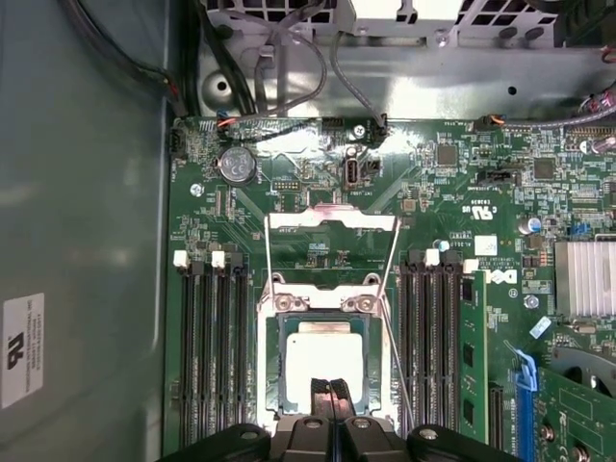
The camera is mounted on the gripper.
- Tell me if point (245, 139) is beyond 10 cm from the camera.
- Yes
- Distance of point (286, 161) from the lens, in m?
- Approximately 0.224 m
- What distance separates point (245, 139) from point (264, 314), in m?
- Approximately 0.103 m
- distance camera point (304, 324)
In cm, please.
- Approximately 21.1 cm
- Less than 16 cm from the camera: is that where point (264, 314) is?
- No
